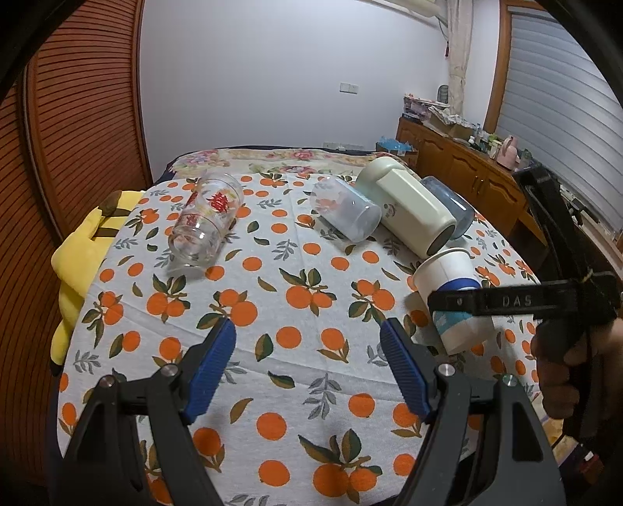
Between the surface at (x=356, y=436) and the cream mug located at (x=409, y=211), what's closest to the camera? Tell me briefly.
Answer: The surface at (x=356, y=436) is the nearer one.
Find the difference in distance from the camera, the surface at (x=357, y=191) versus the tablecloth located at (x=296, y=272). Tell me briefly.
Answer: Close to 6.8 centimetres.
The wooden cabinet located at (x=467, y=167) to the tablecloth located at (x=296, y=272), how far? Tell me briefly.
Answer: 170.5 centimetres
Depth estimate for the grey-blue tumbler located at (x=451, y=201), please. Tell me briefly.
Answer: It's roughly 31.5 centimetres from the lens.
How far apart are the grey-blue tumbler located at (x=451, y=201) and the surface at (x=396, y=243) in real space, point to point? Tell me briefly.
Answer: ~12.2 centimetres
